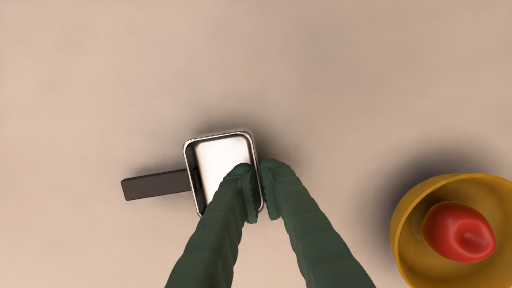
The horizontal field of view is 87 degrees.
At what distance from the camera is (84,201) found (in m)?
0.268

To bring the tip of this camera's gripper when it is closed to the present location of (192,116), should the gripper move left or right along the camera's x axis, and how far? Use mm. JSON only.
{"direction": "left", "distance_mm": 62}

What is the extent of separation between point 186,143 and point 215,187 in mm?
53

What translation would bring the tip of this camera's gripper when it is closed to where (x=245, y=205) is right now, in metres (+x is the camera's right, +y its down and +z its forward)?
(-0.011, 0.010, -0.034)

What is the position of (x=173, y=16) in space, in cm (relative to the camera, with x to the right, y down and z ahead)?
(-7.2, -11.1, 23.6)

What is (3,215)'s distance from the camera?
0.272 m

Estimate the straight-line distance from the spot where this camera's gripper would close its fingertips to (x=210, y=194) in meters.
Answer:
0.051

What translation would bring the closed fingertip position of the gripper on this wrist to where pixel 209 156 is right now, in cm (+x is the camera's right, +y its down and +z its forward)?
(-4.5, -2.4, 1.4)

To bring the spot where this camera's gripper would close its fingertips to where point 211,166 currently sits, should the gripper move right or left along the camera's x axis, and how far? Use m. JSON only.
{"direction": "left", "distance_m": 0.044}

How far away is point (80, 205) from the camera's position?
0.269 metres

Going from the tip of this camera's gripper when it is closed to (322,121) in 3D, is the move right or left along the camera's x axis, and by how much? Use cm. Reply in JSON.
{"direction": "right", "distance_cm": 5.9}

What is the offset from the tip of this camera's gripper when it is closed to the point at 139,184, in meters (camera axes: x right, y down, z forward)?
(-0.107, 0.001, 0.010)

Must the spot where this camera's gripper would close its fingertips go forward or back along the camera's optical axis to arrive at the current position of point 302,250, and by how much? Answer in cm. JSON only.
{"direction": "back", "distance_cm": 12.0}

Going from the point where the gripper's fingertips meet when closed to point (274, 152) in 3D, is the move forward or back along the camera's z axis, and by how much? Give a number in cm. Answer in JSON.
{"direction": "forward", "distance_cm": 2.7}

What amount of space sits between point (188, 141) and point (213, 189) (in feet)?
0.179

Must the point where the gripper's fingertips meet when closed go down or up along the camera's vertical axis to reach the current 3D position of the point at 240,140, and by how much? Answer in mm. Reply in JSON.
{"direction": "up", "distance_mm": 38}

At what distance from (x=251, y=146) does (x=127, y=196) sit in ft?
0.403

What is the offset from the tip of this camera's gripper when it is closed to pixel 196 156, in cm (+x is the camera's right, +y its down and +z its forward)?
(-5.7, -2.4, 1.3)

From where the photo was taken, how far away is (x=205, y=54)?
242mm

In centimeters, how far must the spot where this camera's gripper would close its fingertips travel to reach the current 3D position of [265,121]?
6.1
